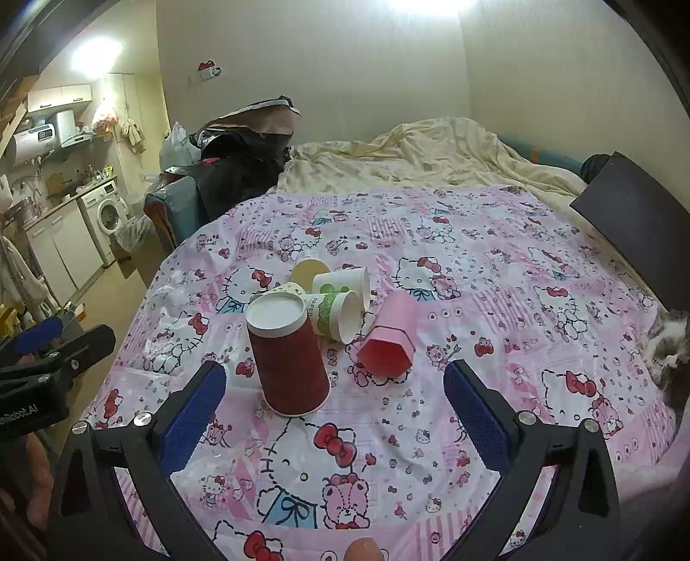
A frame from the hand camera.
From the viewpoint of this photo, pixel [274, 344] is 23 cm away.
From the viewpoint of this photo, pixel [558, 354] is 26 cm away.
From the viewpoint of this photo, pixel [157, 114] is 233 cm away.
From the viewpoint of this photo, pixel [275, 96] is 132 cm away.
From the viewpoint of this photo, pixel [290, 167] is 129 cm away.
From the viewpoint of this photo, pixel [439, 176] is 105 cm away.
